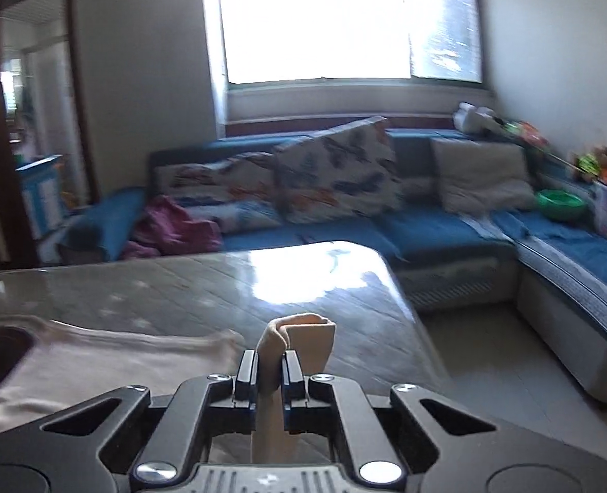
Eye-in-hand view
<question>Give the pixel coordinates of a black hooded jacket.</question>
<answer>I can't find the black hooded jacket in this picture.</answer>
<question>Is the surface at [300, 425] more remote from the camera than the surface at [169, 8]?</question>
<answer>No.</answer>
